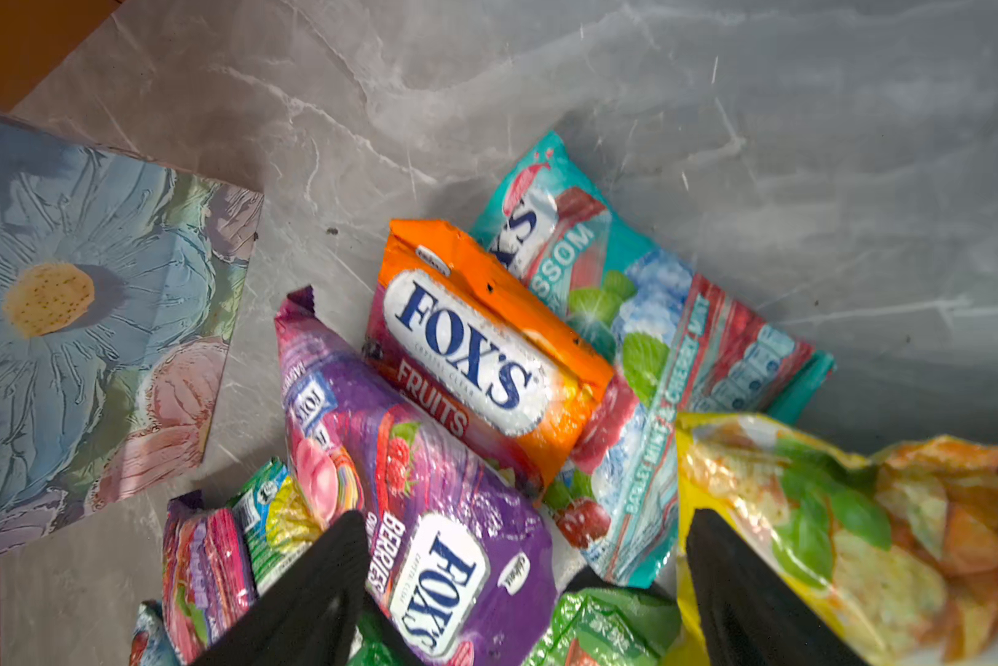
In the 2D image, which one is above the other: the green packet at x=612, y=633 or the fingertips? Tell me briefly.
The fingertips appear above the green packet at x=612, y=633 in the 2D image.
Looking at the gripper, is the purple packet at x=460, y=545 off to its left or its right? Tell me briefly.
Left, no doubt.
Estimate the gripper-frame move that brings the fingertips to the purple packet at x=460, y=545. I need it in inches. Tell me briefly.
It's 1.1 in left, 2.6 in down and 1.6 in forward.
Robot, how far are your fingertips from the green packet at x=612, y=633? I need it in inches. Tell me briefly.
roughly 5.4 in
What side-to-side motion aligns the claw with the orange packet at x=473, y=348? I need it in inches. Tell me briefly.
It's 1.0 in left.
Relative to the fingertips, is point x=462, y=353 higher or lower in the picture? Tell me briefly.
In the picture, point x=462, y=353 appears higher than the fingertips.
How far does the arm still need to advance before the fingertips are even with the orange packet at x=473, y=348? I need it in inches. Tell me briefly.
3.5 in in the pointing direction.
